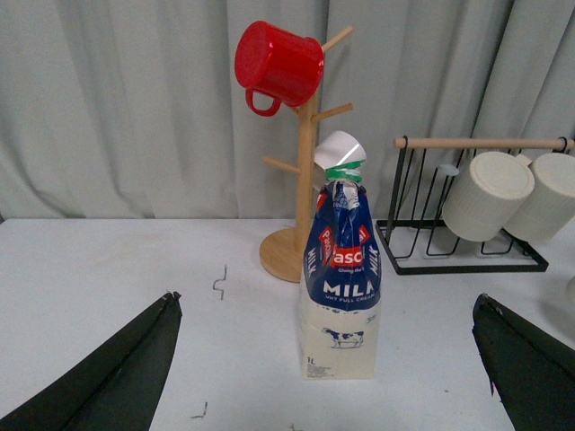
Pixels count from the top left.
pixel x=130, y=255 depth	21.2 in
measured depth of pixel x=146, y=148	20.8 in
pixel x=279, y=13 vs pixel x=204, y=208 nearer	pixel x=279, y=13
